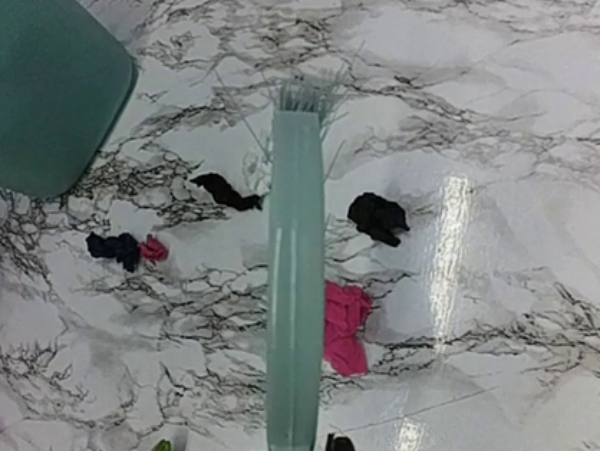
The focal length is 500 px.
Q: Point (325, 42) — depth, in meters?
A: 0.407 m
Q: What's the distance from my viewpoint to point (467, 371), in meters?
A: 0.316 m
Q: How far off is point (475, 140) from whoever took this picture, in meters?
A: 0.349 m
